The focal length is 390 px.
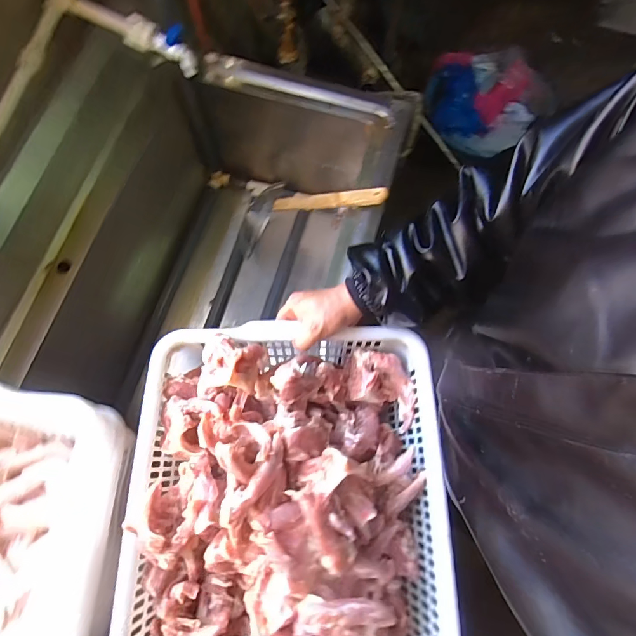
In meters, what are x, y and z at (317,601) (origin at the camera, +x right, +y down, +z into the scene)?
(0.000, 0.309, 0.430)

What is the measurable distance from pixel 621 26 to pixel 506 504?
90.17 inches

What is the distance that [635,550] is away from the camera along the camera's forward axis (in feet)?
0.67

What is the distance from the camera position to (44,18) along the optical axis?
2.307 feet

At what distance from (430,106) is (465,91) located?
20.4cm

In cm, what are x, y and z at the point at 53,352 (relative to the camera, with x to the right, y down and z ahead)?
(-67.7, 8.9, 100.9)

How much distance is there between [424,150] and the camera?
1514 millimetres

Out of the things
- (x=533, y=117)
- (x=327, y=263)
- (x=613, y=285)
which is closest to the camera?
(x=613, y=285)

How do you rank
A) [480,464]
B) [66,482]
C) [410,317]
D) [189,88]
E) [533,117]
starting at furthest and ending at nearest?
[533,117]
[189,88]
[66,482]
[410,317]
[480,464]

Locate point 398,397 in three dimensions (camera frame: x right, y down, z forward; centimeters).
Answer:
(12.1, 11.9, 59.4)

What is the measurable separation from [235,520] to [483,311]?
1.131ft

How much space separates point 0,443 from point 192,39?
1.04 meters

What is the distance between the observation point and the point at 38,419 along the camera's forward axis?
549 millimetres

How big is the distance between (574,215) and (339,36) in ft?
4.61

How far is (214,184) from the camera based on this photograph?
1.31 m

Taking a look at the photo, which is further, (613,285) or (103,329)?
(103,329)

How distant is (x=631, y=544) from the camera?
0.672ft

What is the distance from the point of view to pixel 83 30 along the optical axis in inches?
32.44

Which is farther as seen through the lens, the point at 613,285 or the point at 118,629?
the point at 118,629

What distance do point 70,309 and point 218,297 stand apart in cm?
38.0

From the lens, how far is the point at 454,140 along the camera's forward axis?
1548 millimetres

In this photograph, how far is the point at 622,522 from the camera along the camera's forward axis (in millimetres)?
209

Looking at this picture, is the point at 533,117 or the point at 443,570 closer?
the point at 443,570
